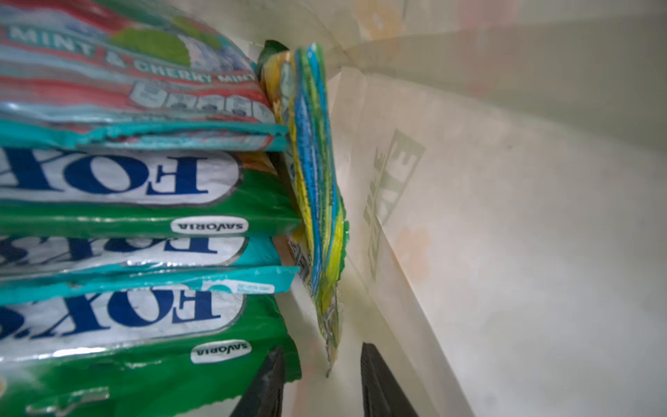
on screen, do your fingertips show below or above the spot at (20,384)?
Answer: Above
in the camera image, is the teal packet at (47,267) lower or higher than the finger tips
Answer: Higher
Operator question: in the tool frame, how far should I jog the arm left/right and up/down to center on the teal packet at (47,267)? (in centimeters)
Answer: 11cm to the left / 3cm up
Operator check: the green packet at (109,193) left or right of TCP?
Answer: Left
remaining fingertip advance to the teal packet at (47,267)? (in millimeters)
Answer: 15mm
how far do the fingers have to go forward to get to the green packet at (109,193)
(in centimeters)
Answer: 3cm
